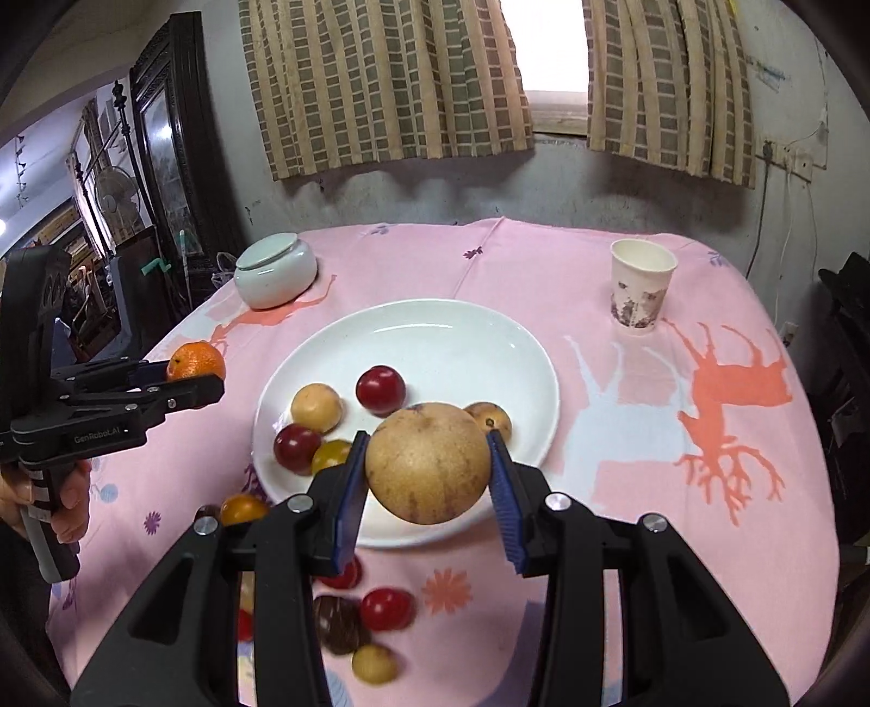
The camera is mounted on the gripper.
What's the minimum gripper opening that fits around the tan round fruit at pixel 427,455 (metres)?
0.039 metres

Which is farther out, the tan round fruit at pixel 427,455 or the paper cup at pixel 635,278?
The paper cup

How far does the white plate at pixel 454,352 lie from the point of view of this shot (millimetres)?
322 millimetres

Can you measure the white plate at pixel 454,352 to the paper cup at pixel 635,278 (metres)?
0.190 metres

